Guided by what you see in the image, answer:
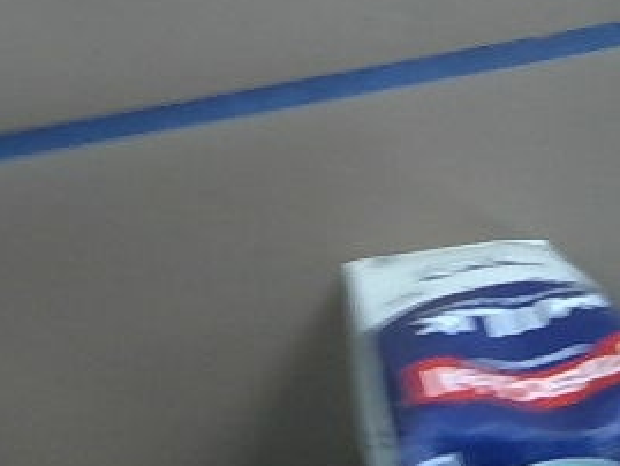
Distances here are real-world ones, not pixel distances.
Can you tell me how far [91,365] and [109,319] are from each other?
0.057ft

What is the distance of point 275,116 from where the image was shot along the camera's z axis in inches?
14.27

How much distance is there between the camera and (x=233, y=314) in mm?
377

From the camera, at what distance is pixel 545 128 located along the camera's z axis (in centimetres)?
36.3

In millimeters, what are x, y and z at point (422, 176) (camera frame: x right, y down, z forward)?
(39, -19, 366)

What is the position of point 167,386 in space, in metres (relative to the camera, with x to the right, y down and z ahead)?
(-0.049, 0.052, 0.383)

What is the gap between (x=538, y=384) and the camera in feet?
0.848

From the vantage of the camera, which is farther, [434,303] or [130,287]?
[130,287]

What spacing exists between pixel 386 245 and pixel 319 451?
0.077m

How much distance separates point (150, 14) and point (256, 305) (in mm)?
105

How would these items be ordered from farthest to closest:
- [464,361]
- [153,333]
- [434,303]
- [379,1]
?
[153,333]
[379,1]
[434,303]
[464,361]

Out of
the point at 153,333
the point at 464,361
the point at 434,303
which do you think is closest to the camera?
the point at 464,361

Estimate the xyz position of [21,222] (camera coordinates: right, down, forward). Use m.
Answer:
(-0.096, -0.004, 0.371)

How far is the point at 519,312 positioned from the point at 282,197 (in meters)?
0.104

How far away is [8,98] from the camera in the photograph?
1.186 ft

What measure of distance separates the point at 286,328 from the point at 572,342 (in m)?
0.128

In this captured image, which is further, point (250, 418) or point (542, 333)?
point (250, 418)

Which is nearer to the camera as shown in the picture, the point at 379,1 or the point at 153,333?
the point at 379,1

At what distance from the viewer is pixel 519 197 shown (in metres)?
0.368

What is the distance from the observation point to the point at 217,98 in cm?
36.1

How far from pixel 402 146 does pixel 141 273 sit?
0.098 meters

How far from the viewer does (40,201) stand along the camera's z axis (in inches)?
14.53

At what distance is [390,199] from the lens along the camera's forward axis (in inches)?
14.49
